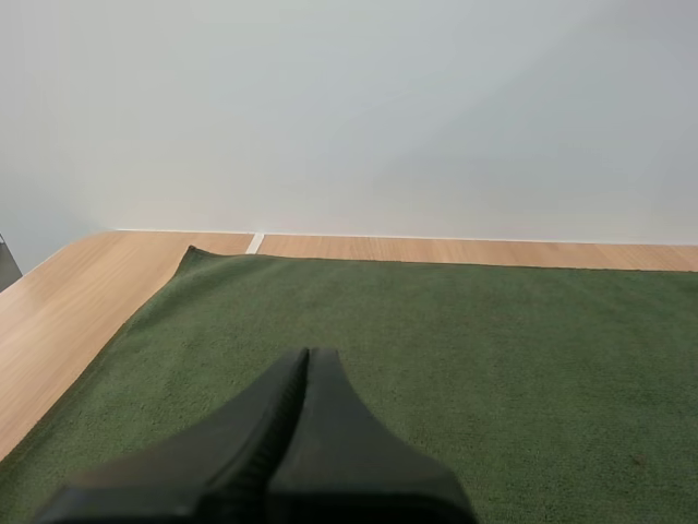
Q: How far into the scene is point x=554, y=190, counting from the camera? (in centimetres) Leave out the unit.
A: 45.4
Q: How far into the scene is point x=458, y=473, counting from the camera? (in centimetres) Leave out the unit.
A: 23.3
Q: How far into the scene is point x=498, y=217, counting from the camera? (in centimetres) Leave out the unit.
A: 47.4
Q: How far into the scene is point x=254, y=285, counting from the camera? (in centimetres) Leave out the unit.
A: 40.0
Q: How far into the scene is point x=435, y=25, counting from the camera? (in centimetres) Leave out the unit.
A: 37.9
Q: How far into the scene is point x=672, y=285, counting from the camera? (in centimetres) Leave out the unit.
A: 40.4
